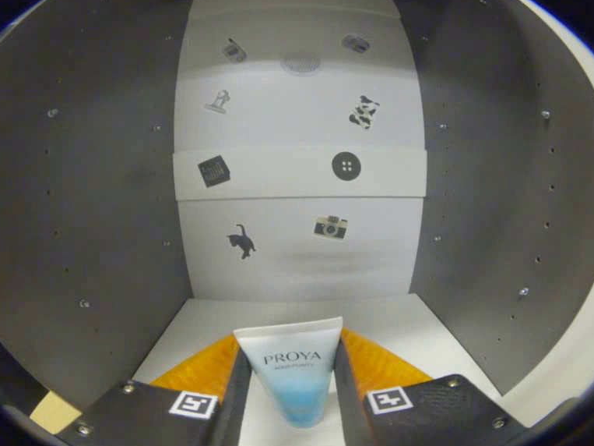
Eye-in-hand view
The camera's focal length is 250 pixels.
* **the white back wall at (298, 260)/the point at (78, 284) farther from lens:** the white back wall at (298, 260)
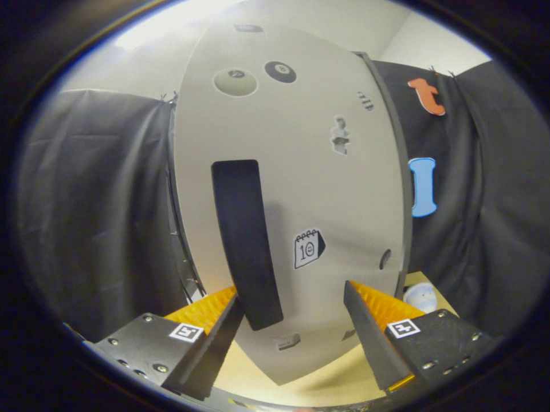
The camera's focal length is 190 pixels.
* **the point at (185, 293)/the point at (143, 233) farther from lens:** the point at (185, 293)
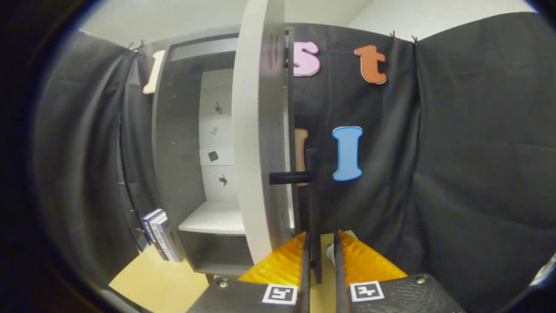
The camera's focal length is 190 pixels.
* **the point at (369, 142)/the white shelf at (213, 218) farther from lens:** the point at (369, 142)
